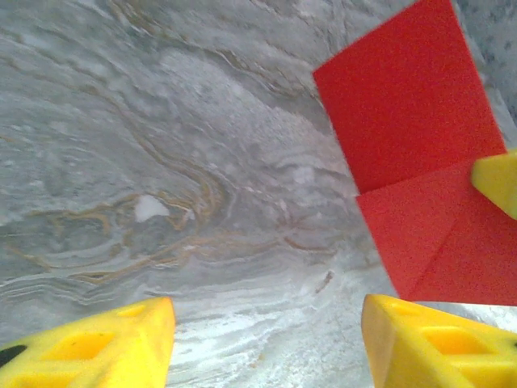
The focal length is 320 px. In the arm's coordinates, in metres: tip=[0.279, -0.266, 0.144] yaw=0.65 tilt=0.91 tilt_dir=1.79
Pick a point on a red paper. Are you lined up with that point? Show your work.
Red paper: at (405, 100)
Where the gripper would land if lowered vertically: (171, 311)
Gap right in the picture ≈ 0.114 m
Gap up in the picture ≈ 0.129 m
Picture right, in the arm's axes = (cos(yaw), sin(yaw)) = (cos(0.65), sin(0.65)) = (0.796, 0.605)
Picture up, in the arm's axes = (-sin(yaw), cos(yaw)) = (-0.605, 0.796)
Move = gap right * picture right + gap up * picture up = 0.114 * (0.796, 0.605) + 0.129 * (-0.605, 0.796) = (0.013, 0.172) m
Target = tip + move = (0.279, -0.266) + (0.013, 0.172) = (0.292, -0.094) m
Length of the move = sqrt(0.013^2 + 0.172^2) = 0.172 m
Lined up (within 0.02 m)? 0.172 >= 0.02, so no
